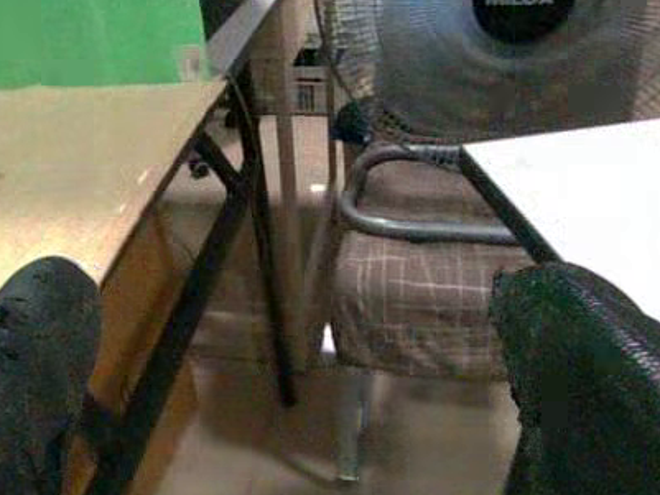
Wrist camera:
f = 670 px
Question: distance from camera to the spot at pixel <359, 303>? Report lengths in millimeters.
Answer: 854 mm

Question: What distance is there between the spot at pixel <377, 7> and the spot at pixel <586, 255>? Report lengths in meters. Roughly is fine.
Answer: 0.53 m

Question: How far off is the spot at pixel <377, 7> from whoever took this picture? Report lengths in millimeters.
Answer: 805 mm

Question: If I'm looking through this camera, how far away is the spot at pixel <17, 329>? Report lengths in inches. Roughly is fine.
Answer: 3 in

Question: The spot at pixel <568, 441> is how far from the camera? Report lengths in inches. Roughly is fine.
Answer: 3 in

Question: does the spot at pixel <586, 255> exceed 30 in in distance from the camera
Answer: no

